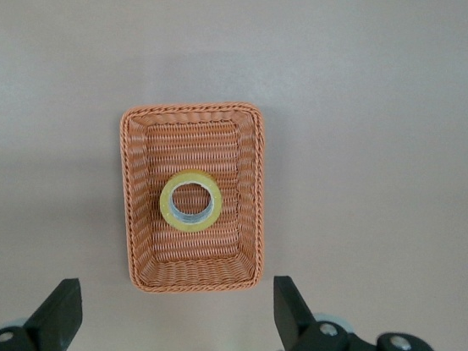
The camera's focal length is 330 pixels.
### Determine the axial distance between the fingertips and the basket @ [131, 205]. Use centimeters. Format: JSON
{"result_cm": 41.5}

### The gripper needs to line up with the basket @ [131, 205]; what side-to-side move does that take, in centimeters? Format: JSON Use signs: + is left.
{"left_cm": 10.5}

